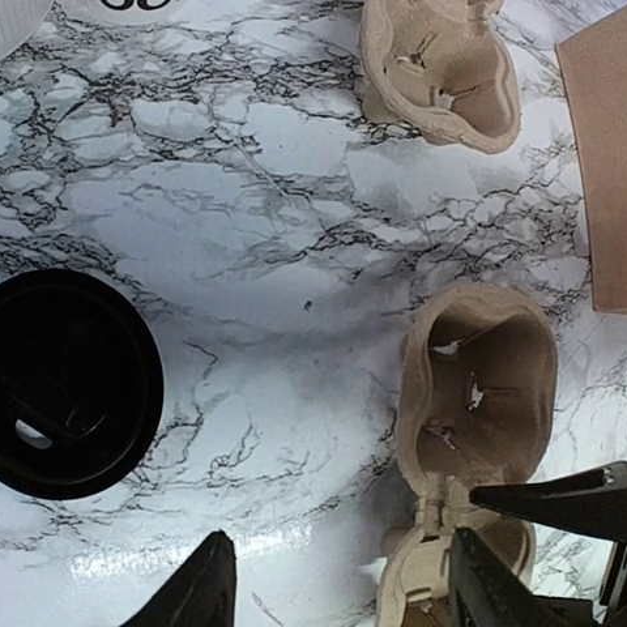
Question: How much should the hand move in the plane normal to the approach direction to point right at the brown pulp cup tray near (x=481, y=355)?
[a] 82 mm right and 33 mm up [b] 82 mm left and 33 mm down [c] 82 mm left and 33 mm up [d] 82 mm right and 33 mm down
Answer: [d] 82 mm right and 33 mm down

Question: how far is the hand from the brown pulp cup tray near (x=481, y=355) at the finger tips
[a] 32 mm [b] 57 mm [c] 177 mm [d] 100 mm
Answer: [c] 177 mm

